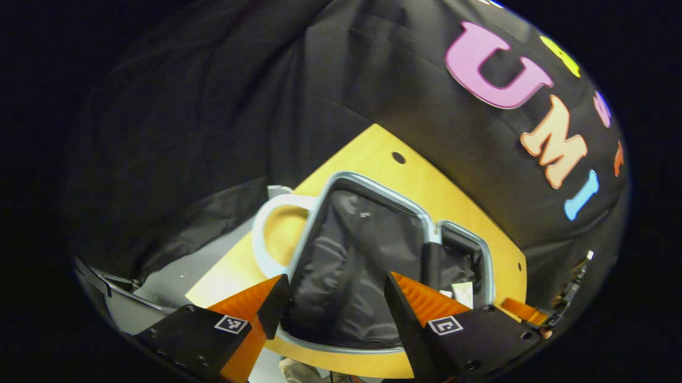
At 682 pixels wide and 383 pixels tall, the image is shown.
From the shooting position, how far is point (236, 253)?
0.234 metres

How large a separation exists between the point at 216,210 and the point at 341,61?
0.836 meters

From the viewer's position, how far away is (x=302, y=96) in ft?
2.142

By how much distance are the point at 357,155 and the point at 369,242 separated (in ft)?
0.986

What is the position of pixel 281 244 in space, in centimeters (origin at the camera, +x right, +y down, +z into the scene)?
(-9.3, 9.3, 28.0)

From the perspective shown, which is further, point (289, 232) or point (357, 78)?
point (357, 78)

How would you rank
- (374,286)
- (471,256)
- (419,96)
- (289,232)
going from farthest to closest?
(419,96)
(471,256)
(289,232)
(374,286)

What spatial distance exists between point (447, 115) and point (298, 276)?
64.4 cm

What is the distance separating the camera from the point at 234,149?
626 millimetres

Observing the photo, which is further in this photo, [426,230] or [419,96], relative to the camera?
[419,96]

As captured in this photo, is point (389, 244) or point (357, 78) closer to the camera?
point (389, 244)

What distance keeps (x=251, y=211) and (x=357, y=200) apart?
0.752 m

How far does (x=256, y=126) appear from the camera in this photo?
2.133ft

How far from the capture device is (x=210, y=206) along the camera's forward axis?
2.217 ft

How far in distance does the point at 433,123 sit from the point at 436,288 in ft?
1.853

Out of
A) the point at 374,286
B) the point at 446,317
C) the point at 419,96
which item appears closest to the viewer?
the point at 446,317

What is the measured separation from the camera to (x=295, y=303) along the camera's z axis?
19.1 cm

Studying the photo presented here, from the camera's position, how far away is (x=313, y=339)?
16.3 cm

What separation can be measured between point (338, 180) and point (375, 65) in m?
0.507

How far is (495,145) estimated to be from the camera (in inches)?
18.88

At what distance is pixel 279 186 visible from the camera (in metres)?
1.067

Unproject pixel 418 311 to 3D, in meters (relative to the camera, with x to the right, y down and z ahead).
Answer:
(0.043, 0.075, 0.081)

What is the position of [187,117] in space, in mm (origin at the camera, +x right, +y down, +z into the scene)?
(-420, -235, 366)
